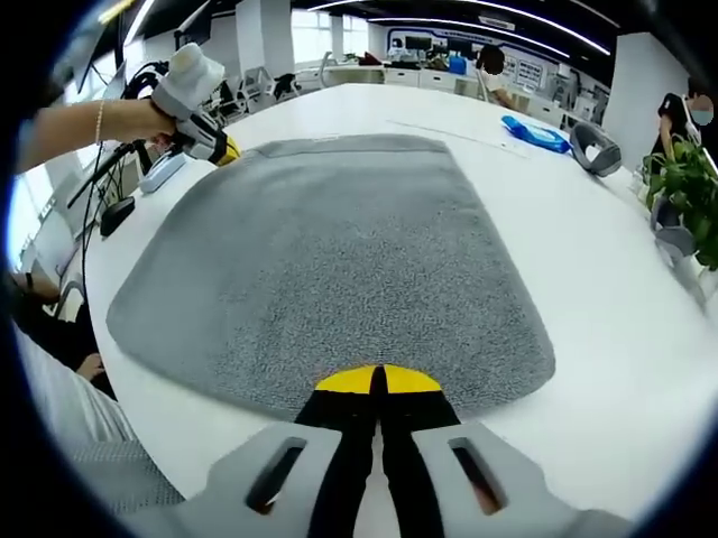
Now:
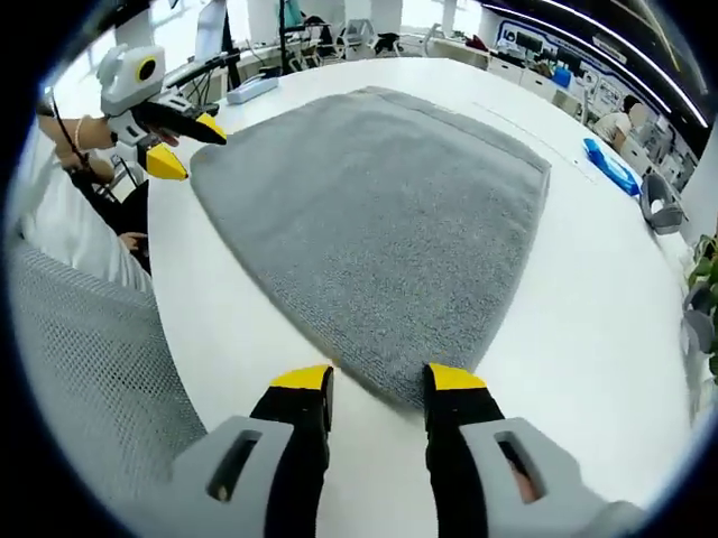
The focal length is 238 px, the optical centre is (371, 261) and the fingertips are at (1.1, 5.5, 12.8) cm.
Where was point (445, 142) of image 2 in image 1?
[352, 169]
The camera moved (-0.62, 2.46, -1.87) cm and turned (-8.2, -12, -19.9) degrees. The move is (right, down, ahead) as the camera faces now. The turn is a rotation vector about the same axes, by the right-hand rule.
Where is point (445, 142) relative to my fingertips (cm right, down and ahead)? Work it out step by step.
In image 1: (352, 169)
Lens distortion: too large to triangulate
Depth by eye ≈ 25.2 cm
Right of the camera ≈ 9.0 cm
Down from the camera ≈ -14.4 cm
Offset = (right, down, depth) − fingertips = (9.0, -14.4, 25.2) − (1.1, 5.5, 12.8) = (7.9, -19.9, 12.4) cm
Would the fingertips close on that exact spot? no
